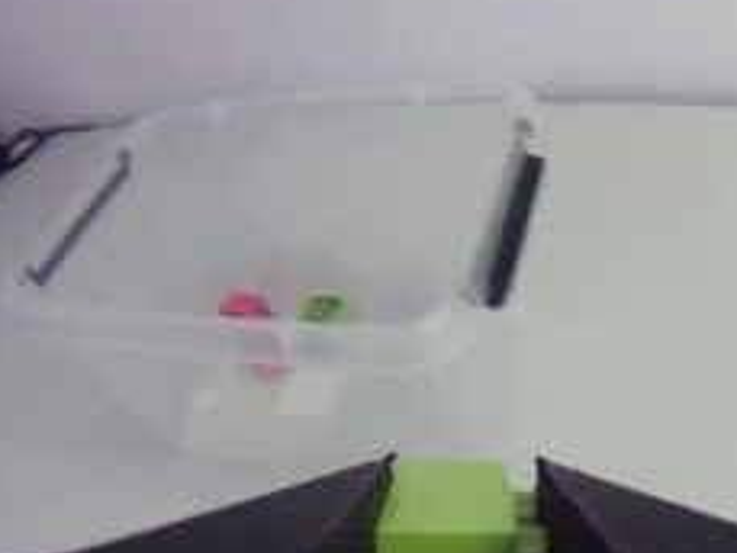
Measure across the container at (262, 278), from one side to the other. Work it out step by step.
Real size ≈ 22.7 cm
Edges: (263, 102), (287, 461)
Apparent size = √((287 − 263)² + (461 − 102)²) = 360 px
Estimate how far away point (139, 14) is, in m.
0.740
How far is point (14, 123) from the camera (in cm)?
94.6
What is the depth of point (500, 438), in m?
0.445
